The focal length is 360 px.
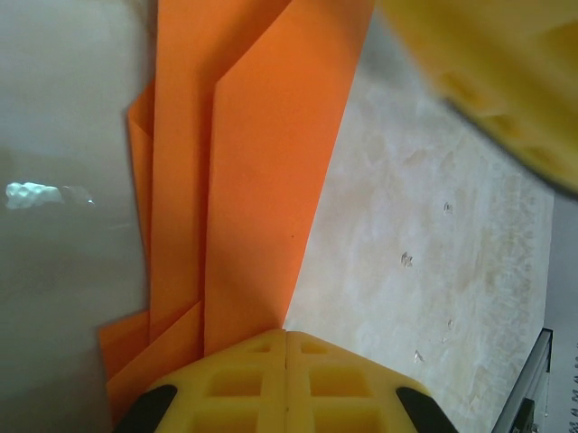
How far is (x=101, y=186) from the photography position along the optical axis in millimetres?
63

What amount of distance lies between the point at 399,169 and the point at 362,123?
0.109 ft

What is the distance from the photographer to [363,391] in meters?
0.066

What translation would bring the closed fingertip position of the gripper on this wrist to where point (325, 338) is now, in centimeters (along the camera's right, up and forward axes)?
(1.3, -0.5, 2.3)

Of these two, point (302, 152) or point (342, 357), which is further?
point (302, 152)

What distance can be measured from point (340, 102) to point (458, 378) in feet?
0.689

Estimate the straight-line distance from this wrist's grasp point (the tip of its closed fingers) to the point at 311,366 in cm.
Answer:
2.3

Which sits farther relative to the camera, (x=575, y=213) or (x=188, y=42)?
(x=575, y=213)

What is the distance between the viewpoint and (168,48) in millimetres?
68

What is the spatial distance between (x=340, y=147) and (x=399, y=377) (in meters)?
0.071

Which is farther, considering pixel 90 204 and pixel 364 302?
pixel 364 302

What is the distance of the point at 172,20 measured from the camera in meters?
0.068

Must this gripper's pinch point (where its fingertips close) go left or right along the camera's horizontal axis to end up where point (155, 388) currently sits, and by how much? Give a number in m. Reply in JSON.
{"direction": "left", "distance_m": 0.024}

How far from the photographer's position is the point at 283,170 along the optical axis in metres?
0.094

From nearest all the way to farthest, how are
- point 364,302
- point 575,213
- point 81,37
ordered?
1. point 81,37
2. point 364,302
3. point 575,213

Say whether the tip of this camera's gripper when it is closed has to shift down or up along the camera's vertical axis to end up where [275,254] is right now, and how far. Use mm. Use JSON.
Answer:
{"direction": "up", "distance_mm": 25}

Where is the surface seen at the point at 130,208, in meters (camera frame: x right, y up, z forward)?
(-0.029, 0.002, 0.067)

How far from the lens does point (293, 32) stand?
0.092 meters

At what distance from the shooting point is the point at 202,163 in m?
0.076

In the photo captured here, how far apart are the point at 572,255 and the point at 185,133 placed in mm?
711

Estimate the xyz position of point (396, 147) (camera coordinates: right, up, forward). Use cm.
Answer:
(4.6, 2.9, 14.3)

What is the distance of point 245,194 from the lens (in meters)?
0.085

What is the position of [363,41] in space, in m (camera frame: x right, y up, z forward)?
(0.026, 0.058, 0.115)

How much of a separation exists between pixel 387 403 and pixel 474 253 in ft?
0.682

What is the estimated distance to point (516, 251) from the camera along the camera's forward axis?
33.7 cm

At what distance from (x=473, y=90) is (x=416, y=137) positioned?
3.82 inches

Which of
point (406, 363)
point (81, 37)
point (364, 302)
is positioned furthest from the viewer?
point (406, 363)
